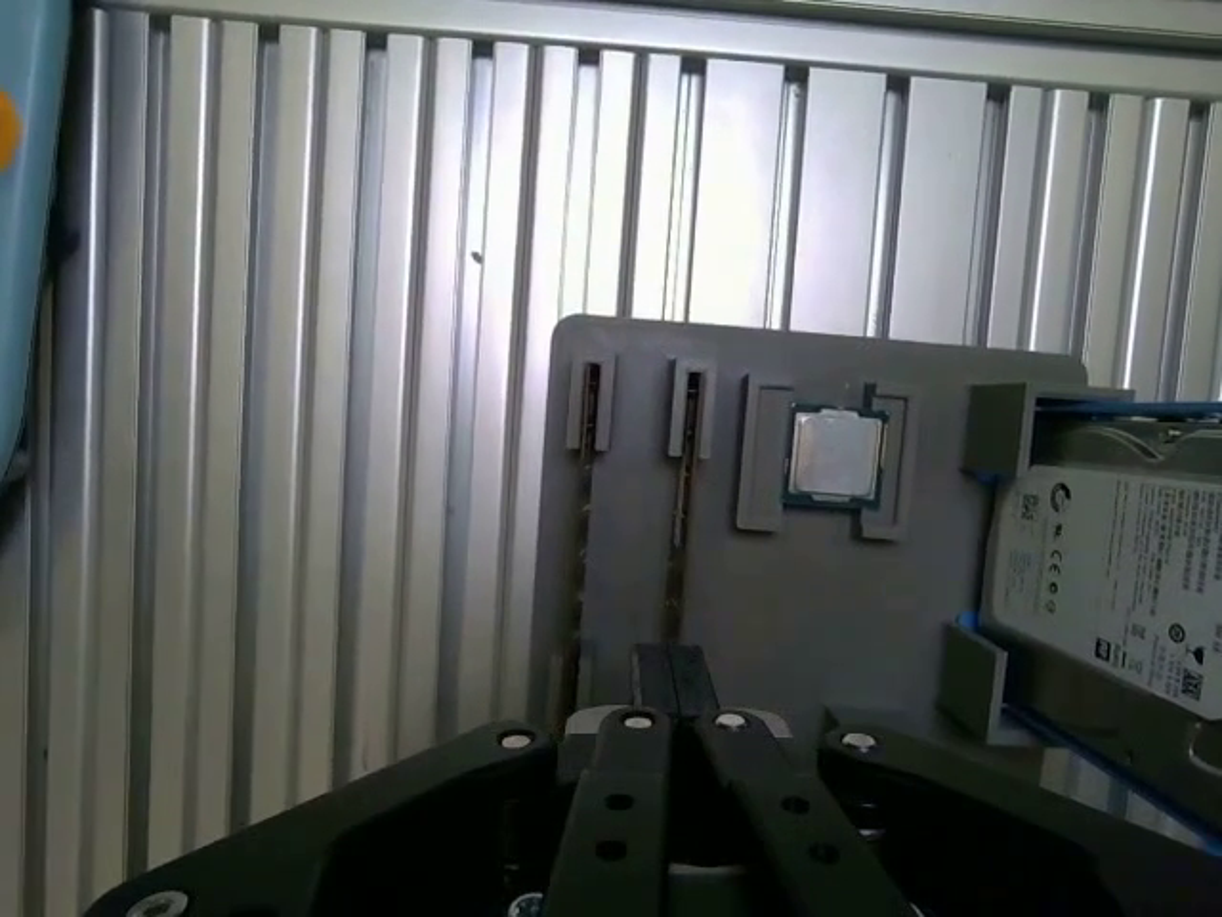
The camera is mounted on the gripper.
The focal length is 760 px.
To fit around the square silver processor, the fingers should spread 3 cm.
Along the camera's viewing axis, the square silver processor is 27 cm out.
